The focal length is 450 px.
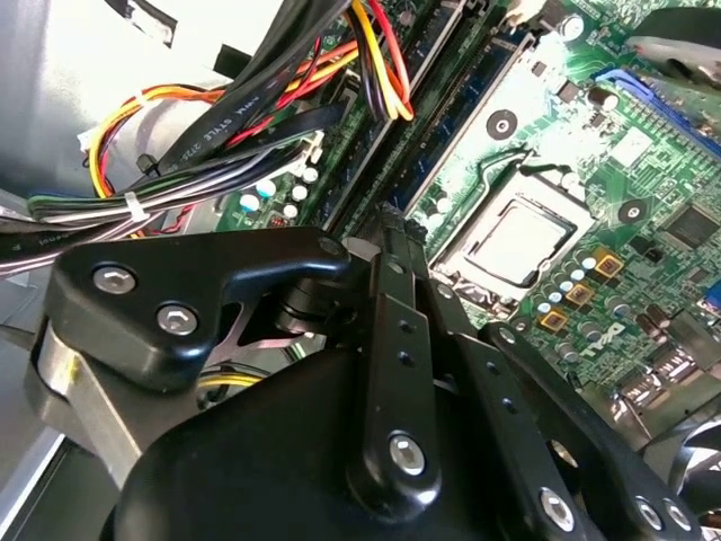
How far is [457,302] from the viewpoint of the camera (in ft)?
0.412

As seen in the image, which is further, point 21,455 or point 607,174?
point 607,174

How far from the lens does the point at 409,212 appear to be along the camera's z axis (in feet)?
0.613

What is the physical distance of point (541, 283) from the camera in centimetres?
20.9

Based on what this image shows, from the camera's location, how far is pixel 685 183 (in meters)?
0.187

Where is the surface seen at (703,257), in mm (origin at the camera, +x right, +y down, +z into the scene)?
(162, -5, 208)

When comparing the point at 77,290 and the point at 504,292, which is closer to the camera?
the point at 77,290

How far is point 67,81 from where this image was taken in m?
0.178

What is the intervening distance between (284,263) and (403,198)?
9.3 centimetres

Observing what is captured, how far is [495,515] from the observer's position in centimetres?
6.8

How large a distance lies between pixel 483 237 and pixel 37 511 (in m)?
0.225

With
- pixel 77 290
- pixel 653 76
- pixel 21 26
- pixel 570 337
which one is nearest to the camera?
pixel 77 290

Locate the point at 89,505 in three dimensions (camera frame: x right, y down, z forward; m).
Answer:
(-0.125, 0.110, 0.205)

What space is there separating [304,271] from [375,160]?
0.083m

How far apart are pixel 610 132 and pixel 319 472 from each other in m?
0.173

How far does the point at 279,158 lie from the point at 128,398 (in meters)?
0.089

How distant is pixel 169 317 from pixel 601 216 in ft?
0.610

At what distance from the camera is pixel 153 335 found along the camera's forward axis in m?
0.067

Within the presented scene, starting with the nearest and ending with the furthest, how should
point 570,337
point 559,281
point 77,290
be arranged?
point 77,290, point 559,281, point 570,337

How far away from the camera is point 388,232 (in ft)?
0.468

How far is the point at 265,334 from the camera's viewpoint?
109 millimetres

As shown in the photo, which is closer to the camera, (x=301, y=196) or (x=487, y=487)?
(x=487, y=487)

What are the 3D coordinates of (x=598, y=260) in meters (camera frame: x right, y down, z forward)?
(0.110, -0.003, 0.204)
